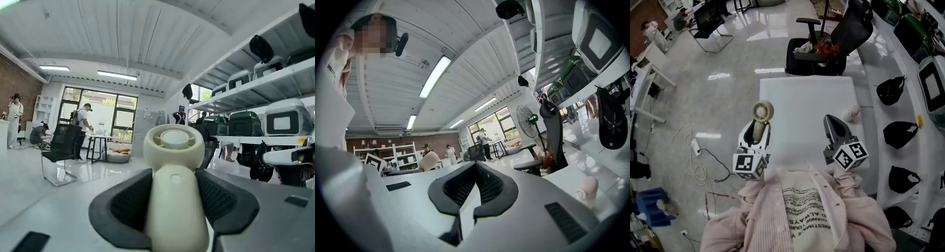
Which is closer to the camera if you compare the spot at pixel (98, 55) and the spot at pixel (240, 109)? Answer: From the camera's viewpoint, the closer of the spot at pixel (98, 55) and the spot at pixel (240, 109) is the spot at pixel (240, 109).
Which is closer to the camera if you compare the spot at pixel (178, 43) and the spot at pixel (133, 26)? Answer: From the camera's viewpoint, the closer of the spot at pixel (178, 43) and the spot at pixel (133, 26) is the spot at pixel (133, 26).
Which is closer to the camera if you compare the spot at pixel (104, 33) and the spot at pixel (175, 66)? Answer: From the camera's viewpoint, the closer of the spot at pixel (104, 33) and the spot at pixel (175, 66) is the spot at pixel (104, 33).
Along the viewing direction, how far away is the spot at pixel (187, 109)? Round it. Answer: The camera sees the spot at pixel (187, 109) at a depth of 5 feet.
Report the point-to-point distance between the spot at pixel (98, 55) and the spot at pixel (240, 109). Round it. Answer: The spot at pixel (98, 55) and the spot at pixel (240, 109) sit about 12 feet from each other.
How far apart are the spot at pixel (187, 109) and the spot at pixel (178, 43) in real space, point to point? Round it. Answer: The distance separating the spot at pixel (187, 109) and the spot at pixel (178, 43) is roughly 5 feet.
